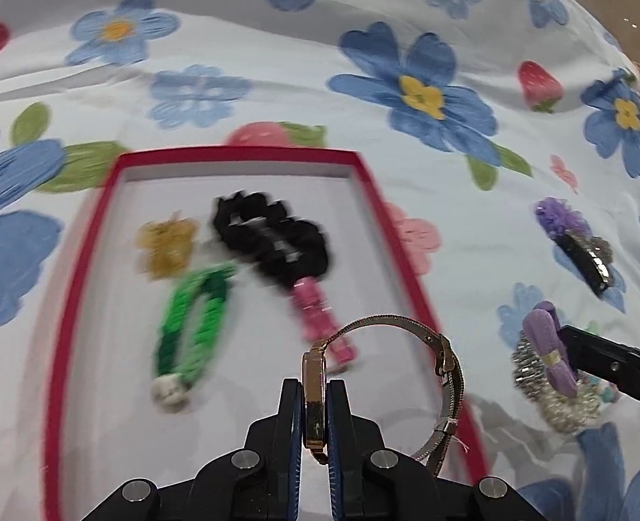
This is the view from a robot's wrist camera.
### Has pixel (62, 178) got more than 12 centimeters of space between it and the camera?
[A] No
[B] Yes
B

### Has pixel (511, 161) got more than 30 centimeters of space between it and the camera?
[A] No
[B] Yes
B

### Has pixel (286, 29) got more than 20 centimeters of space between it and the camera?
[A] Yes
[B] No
A

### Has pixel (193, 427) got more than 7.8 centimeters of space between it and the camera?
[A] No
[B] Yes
B

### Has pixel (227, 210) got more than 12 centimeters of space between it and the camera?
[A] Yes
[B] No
A

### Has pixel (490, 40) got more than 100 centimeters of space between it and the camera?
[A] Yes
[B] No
B

